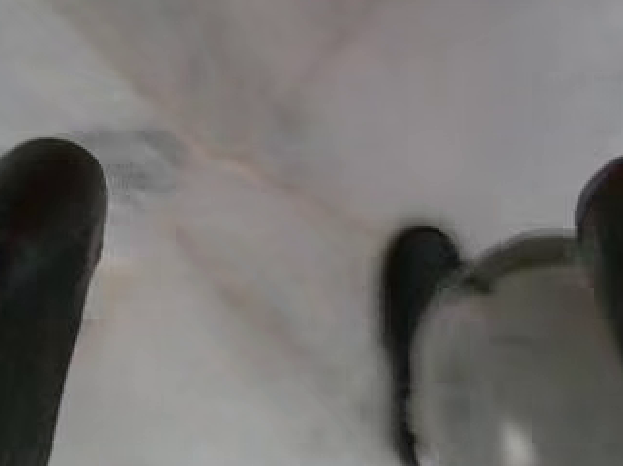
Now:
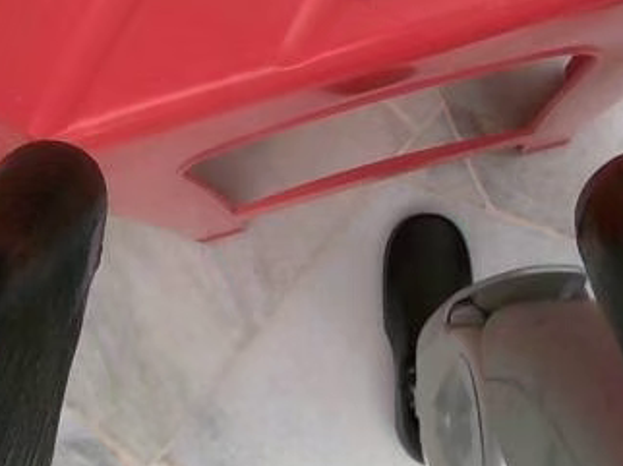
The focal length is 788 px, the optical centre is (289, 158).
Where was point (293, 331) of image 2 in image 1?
[385, 39]
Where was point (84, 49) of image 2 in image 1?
out of view
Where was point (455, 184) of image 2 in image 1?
out of view
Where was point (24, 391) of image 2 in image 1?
on the gripper
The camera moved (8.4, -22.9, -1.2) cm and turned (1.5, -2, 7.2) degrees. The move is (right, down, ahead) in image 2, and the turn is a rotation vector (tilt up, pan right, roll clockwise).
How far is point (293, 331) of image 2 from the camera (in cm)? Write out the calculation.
In image 1: (385, 39)
Lens distortion: small
Without the rotation = (385, 39) rotated by (-1.5, 2, -7.2) degrees = (398, 47)
Parallax in y = 47 - 331 = -284 px
Pixels from centre = 47 - 158 = -111 px
Depth = (focal length × move down - pixels from centre × move ahead) / parallax = (788 × (-22.9) - (-111) × (-1.2)) / (-284) = (-18045.2 - 133.2) / (-284) = -18178.4 / (-284) = 64.0 cm
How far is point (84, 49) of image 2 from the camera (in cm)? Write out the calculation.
In image 1: out of view, so can't triangulate
Estimated depth ≈ 21.8 cm
